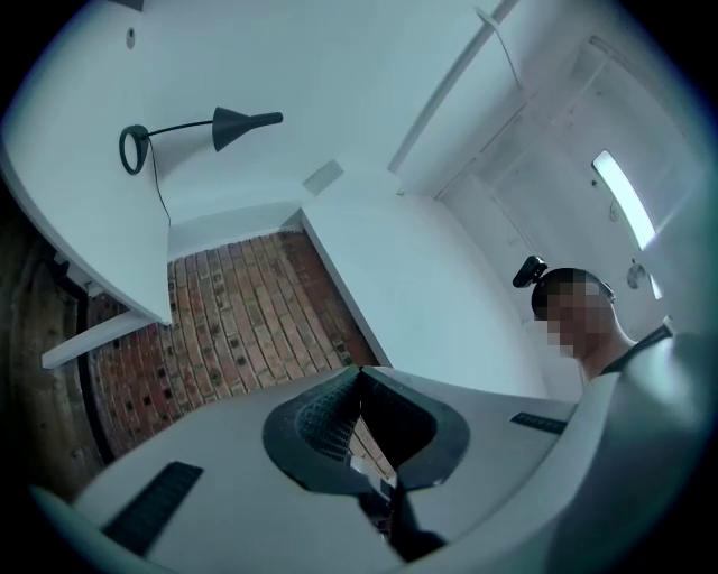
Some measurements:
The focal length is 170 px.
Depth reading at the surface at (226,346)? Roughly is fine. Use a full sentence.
The z-distance from the camera to the surface at (226,346) is 515 mm.
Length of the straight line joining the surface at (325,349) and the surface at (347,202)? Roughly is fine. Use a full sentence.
distance from the surface at (325,349) to the surface at (347,202) is roughly 814 mm
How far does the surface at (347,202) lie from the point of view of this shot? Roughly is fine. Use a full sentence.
The surface at (347,202) is at a depth of 948 mm.
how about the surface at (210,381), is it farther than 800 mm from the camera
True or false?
false
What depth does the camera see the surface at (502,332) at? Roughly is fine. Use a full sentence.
In camera coordinates, the surface at (502,332) has a depth of 1035 mm.
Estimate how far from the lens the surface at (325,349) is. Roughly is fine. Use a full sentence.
The picture puts the surface at (325,349) at a depth of 671 mm.
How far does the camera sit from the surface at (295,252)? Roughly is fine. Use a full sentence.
In this image, the depth of the surface at (295,252) is roughly 825 mm.
